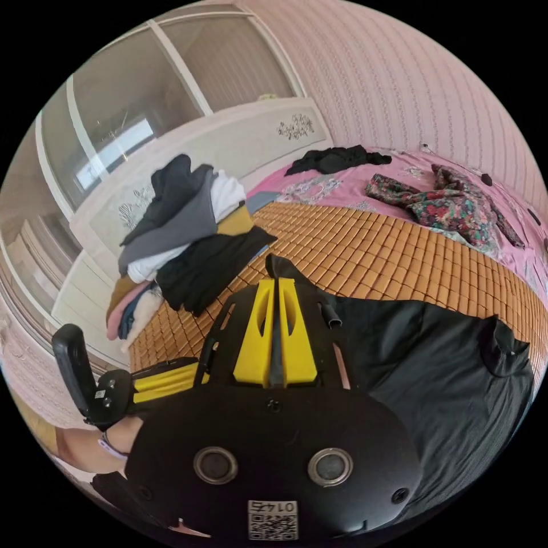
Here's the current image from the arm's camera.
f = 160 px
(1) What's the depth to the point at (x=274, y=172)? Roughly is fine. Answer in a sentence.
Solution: The estimated depth of the point at (x=274, y=172) from the camera is 101 cm.
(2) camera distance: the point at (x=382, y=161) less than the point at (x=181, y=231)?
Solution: no
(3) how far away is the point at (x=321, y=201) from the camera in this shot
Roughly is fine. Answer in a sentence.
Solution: Relative to the camera, the point at (x=321, y=201) sits at a depth of 54 cm.
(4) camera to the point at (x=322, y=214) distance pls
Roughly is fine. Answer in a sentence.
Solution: The camera depth at the point at (x=322, y=214) is 47 cm.
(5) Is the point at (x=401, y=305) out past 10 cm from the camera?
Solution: yes
